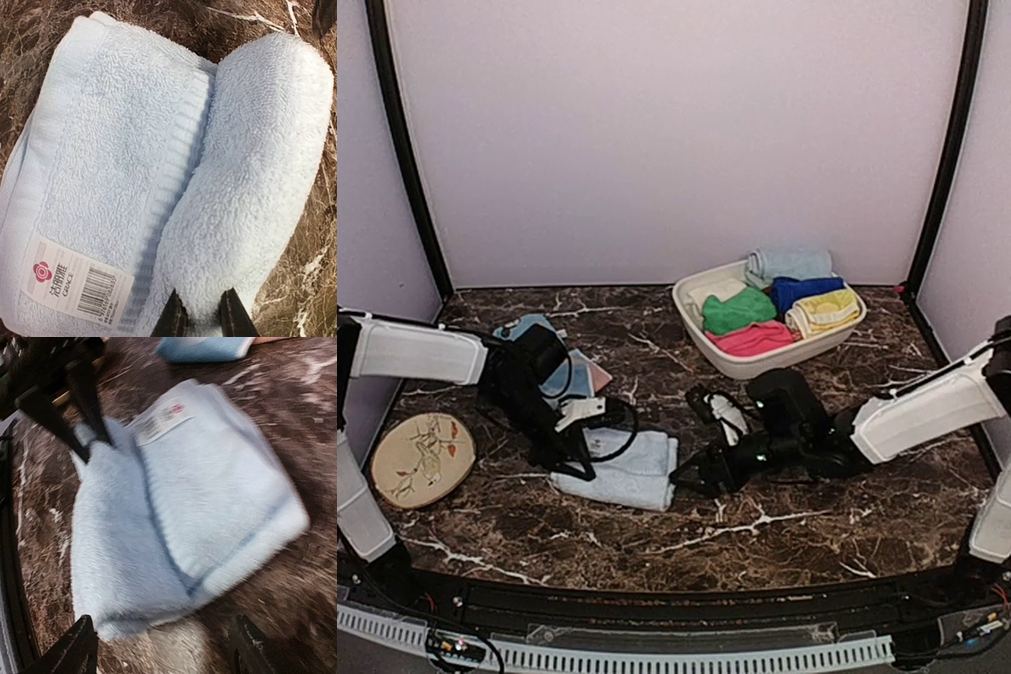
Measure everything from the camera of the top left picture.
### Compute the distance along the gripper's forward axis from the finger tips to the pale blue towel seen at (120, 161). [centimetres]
3.0 centimeters

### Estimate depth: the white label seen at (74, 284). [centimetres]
8.7 centimeters

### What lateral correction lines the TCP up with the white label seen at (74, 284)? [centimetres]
5.6 centimeters to the left

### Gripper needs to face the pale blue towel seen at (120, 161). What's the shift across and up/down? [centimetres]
3.6 centimeters to the left and 4.9 centimeters up

